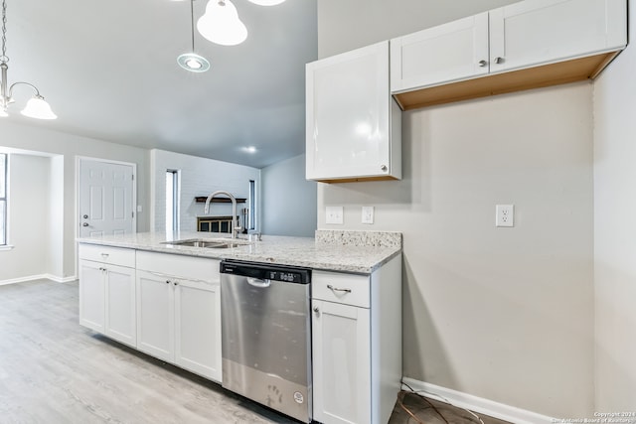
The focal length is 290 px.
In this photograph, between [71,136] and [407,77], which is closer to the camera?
[407,77]

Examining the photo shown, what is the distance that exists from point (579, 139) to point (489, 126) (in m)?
0.41

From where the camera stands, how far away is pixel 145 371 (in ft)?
6.68

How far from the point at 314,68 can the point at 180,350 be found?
2071 millimetres

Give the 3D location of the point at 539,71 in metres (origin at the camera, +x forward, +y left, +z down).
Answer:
(1.40, -1.08, -0.68)

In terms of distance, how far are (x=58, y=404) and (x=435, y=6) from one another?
3.29m

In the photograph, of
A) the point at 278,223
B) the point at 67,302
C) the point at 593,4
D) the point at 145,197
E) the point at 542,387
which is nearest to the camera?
the point at 593,4

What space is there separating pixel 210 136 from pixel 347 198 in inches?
166

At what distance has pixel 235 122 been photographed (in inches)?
195

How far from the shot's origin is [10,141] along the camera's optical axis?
4.13 m

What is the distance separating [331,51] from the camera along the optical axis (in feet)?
7.08

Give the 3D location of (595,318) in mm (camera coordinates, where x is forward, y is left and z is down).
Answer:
(1432, -1380, 528)

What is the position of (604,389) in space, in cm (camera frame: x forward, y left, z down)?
(135, -135, 84)

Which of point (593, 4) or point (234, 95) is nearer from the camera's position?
point (593, 4)

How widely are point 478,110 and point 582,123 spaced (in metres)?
0.49

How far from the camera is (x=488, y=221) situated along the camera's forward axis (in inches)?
65.3

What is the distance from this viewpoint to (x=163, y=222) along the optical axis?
5836 mm

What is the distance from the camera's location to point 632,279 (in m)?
1.14

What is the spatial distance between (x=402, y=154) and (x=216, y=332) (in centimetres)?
163

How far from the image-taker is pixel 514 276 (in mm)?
1599

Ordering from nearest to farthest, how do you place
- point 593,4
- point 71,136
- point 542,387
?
point 593,4, point 542,387, point 71,136

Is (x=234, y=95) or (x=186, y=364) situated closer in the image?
(x=186, y=364)

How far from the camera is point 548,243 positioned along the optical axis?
1.53 meters
